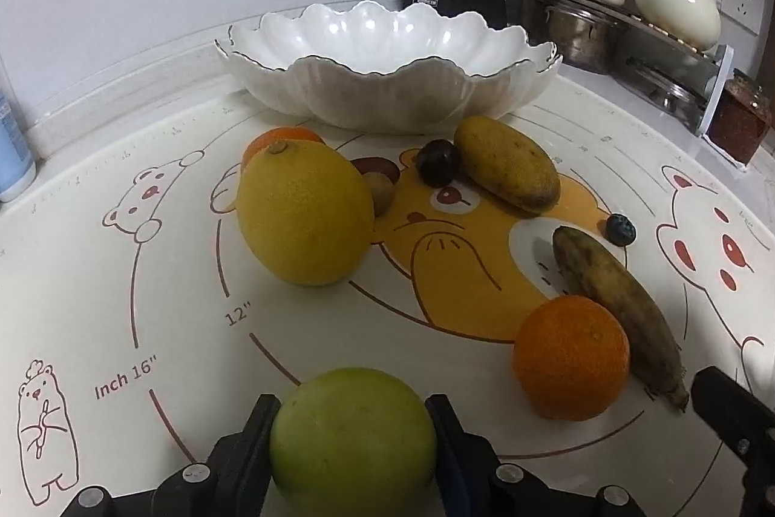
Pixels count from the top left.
Stretching a string straight from the camera to each, which of the round green fruit at (354, 439) or the yellow lemon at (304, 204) needs more string?

the yellow lemon

Suppose the round green fruit at (354, 439) were placed in the yellow lemon's spot. Would it appear larger in the camera image than it does now?

no

